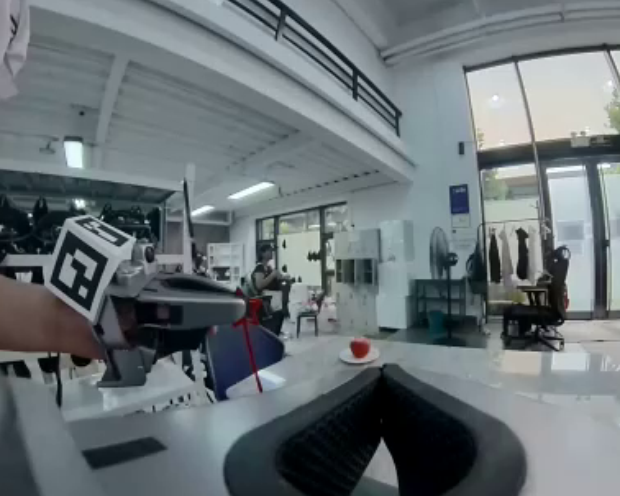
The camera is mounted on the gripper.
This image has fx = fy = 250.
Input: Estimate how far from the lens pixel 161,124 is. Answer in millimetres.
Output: Roughly 2649 millimetres from the viewpoint.
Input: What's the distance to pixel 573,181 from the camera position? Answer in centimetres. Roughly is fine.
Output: About 221 centimetres.
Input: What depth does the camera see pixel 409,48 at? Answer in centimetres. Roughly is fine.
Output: The depth is 348 centimetres.
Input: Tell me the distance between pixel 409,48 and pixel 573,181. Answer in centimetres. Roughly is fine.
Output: I'd say 360 centimetres.
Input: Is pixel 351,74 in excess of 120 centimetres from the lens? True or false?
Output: True
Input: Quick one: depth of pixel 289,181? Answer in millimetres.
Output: Estimated at 4855 millimetres.
